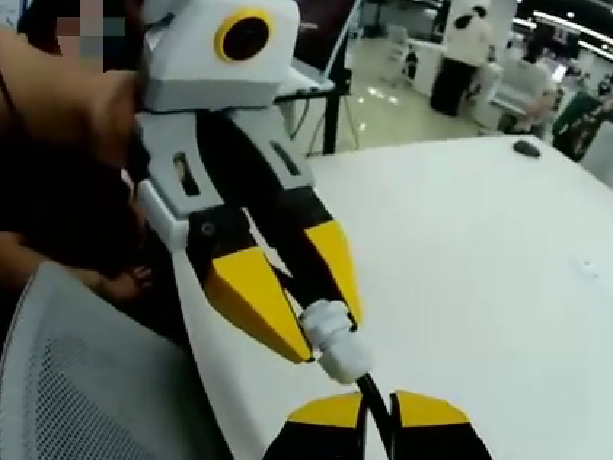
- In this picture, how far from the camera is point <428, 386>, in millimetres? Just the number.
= 258
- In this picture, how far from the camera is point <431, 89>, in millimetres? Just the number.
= 3354
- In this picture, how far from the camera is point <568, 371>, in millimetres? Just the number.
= 241
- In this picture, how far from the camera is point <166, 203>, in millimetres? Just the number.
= 115
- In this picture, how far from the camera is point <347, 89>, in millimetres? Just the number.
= 651
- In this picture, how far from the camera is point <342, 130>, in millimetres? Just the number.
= 2657
